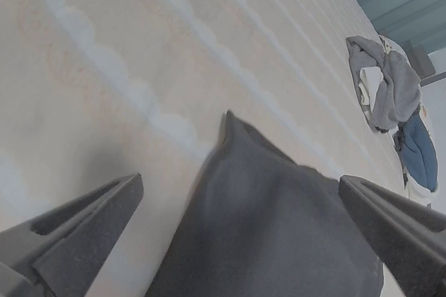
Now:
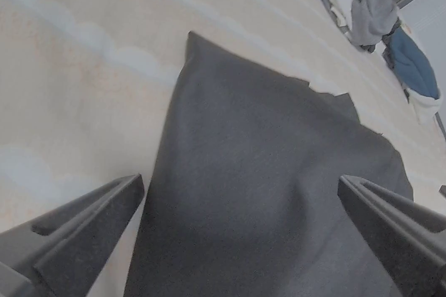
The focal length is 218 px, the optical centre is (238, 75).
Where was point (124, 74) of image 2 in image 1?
[163, 144]
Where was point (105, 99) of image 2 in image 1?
[142, 167]
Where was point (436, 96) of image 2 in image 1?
[433, 188]
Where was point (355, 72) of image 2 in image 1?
[364, 155]
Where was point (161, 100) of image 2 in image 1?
[191, 175]
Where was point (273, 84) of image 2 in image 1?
[291, 174]
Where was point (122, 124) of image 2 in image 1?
[153, 194]
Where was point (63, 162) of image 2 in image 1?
hidden
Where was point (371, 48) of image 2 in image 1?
[385, 130]
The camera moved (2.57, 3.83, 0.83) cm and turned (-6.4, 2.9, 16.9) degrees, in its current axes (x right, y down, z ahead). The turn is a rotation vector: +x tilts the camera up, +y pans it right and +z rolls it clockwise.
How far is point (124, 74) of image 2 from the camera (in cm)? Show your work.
Match in image 1: (163, 144)
Lens distortion: too large to triangulate
Depth by eye ≈ 11.1 cm
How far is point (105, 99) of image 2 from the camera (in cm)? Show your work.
Match in image 1: (142, 167)
Lens distortion: too large to triangulate
Depth by eye ≈ 9.9 cm
